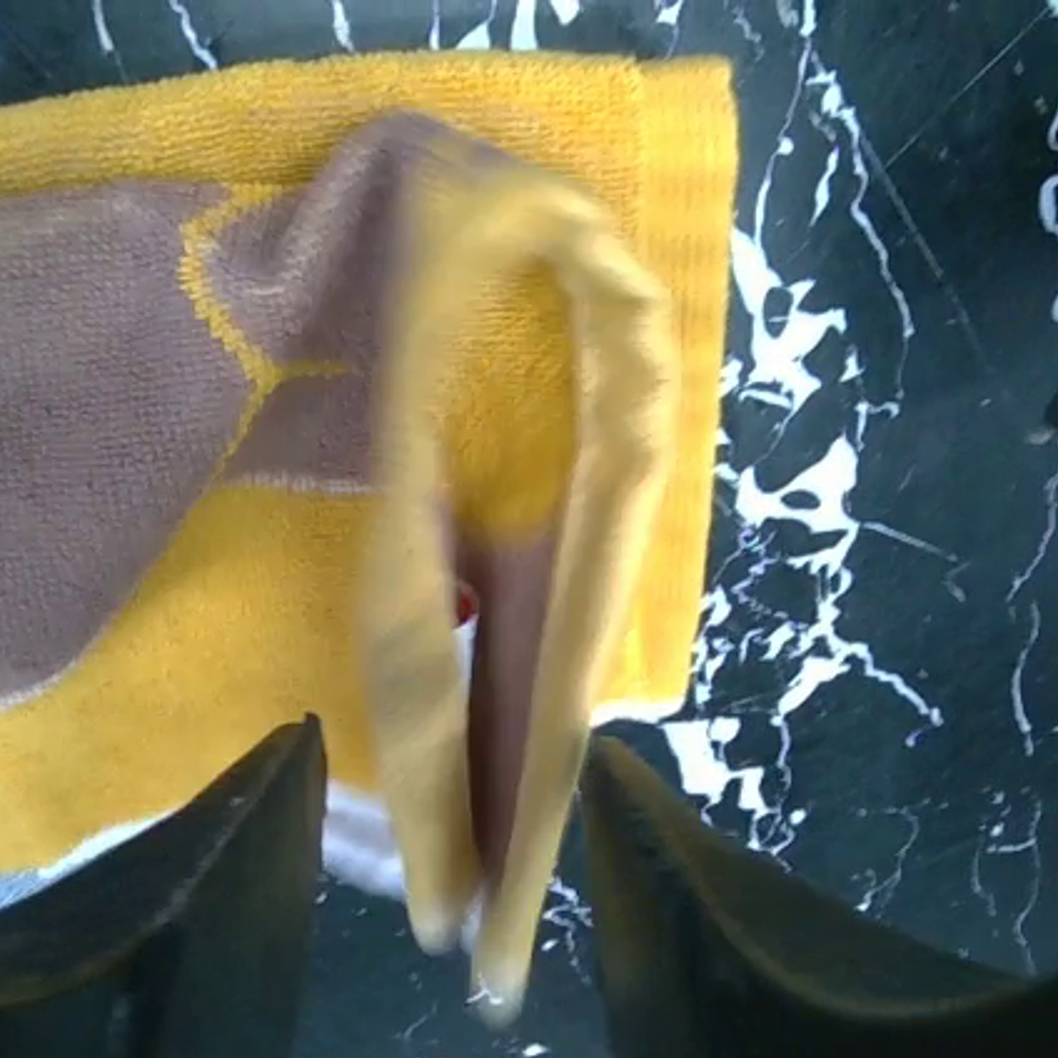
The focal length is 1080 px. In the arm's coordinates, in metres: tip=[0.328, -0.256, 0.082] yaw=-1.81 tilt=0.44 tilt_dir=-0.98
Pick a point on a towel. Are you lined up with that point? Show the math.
Towel: pixel (1, 437)
Going straight down, the gripper lands at: (410, 667)
Gap right in the image ≈ -0.053 m
Gap up in the image ≈ 0.035 m
Image right, in the arm's axes = (cos(yaw), sin(yaw)) = (cos(-1.81), sin(-1.81)) = (-0.237, -0.972)
Image up, in the arm's axes = (-sin(yaw), cos(yaw)) = (0.972, -0.237)
Move = gap right × image right + gap up × image up = -0.053 × (-0.237, -0.972) + 0.035 × (0.972, -0.237) = (0.047, 0.043) m
New position = tip + move = (0.328, -0.256) + (0.047, 0.043) = (0.375, -0.213) m
Length of the move = √(0.047² + 0.043²) = 0.064 m
Lined up (within 0.02 m)? 0.064 ≥ 0.02, so no
